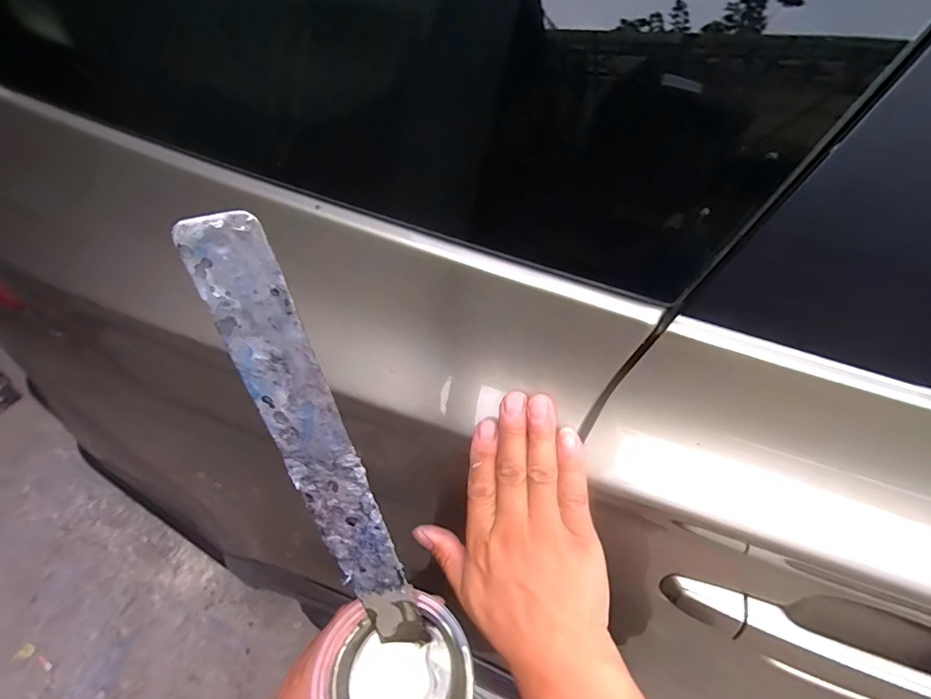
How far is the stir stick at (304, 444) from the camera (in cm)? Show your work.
Opposite edges: (208, 214), (419, 644)
Physical size ≈ 23.1 cm
Size in pixels = √((419 - 208)² + (644 - 214)²) = 479 px
Focal length ≈ 450 px
Depth = focal length × physical size / size in pixels = 450 × 23.1 / 479 = 21.7 cm
